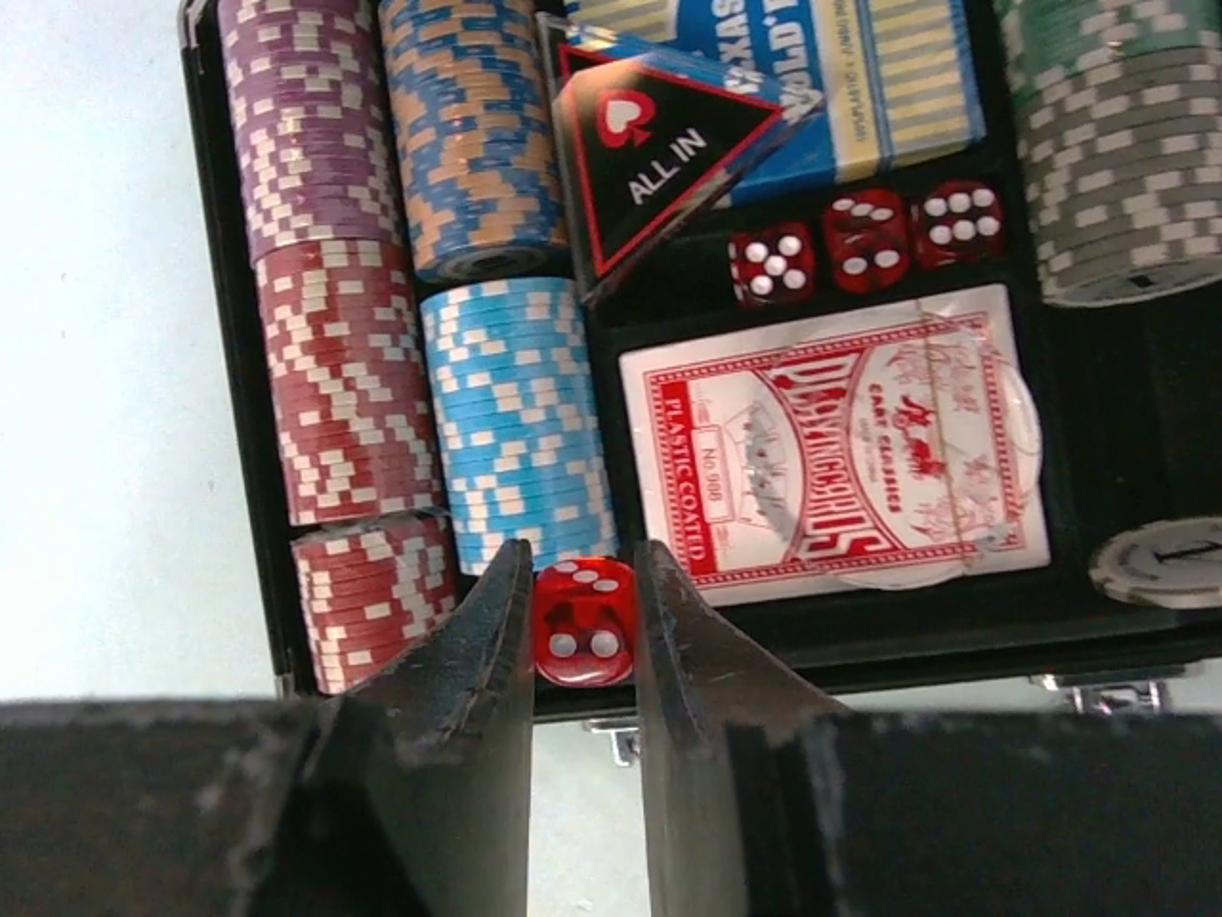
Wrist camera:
### How much distance separates the camera from the small red die seen at 865,220 (inches)? A rough figure will do.
The camera is separated from the small red die seen at 865,220 by 7 in.

### Does the small red die seen at 865,220 measure less than 0.3 in from side to side? Reply YES or NO.
NO.

